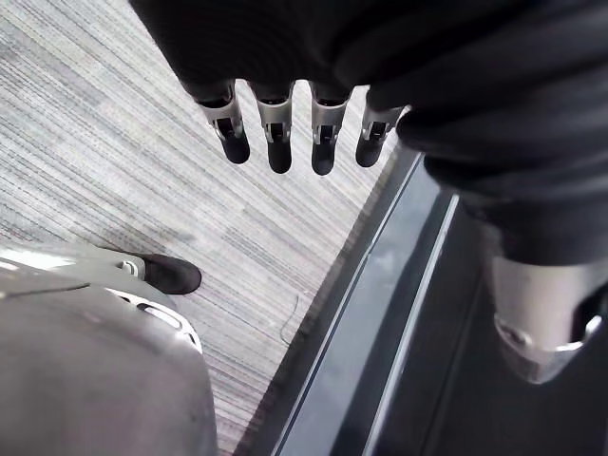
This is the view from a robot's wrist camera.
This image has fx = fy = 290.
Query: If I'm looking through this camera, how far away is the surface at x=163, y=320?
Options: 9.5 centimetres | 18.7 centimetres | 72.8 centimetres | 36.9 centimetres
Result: 18.7 centimetres
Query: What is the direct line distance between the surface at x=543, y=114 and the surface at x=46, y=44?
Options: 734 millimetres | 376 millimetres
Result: 734 millimetres
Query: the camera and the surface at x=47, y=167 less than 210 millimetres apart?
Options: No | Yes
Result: No
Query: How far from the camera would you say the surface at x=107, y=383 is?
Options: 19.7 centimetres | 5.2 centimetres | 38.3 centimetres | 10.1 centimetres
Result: 10.1 centimetres
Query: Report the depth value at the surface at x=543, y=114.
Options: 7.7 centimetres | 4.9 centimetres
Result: 4.9 centimetres
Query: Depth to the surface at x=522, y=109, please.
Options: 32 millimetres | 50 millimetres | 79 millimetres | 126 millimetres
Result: 50 millimetres
